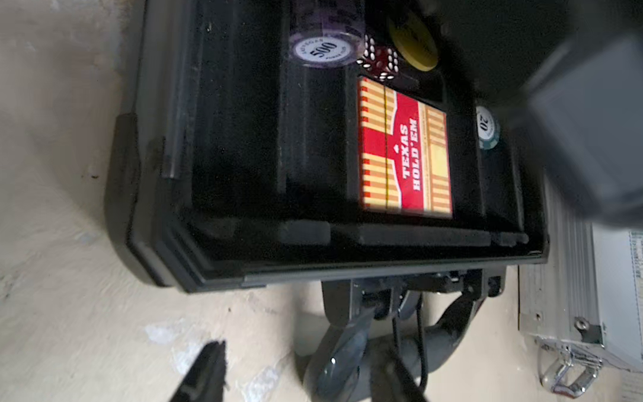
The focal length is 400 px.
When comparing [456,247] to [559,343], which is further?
[559,343]

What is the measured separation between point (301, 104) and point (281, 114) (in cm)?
1.8

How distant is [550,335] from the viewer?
0.386 metres

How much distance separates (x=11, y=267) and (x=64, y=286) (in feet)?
0.052

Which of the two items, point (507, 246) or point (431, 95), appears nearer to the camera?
point (431, 95)

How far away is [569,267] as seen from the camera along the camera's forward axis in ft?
1.271

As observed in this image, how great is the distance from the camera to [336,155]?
0.193 m

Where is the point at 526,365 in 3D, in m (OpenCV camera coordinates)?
(0.188, 0.137, 0.408)

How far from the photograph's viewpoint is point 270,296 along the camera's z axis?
186 mm

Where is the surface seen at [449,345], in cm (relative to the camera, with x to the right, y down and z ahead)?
(7.5, 7.7, 25.8)

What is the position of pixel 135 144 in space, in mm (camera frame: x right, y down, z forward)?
(-55, -16, 113)

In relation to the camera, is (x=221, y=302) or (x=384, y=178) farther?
(x=384, y=178)

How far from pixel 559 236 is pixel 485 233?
187mm

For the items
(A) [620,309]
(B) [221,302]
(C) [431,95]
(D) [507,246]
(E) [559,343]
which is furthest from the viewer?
(A) [620,309]

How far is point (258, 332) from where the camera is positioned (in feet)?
0.593

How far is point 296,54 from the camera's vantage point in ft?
0.568

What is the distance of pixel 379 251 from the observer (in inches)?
6.78

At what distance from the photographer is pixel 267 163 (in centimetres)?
16.7

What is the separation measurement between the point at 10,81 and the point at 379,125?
0.512ft

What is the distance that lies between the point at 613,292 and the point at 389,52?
349mm

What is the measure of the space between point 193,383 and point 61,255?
0.241 ft

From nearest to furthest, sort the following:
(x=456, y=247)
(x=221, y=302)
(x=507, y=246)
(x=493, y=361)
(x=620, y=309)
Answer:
1. (x=221, y=302)
2. (x=456, y=247)
3. (x=507, y=246)
4. (x=493, y=361)
5. (x=620, y=309)

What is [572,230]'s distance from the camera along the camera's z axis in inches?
15.48
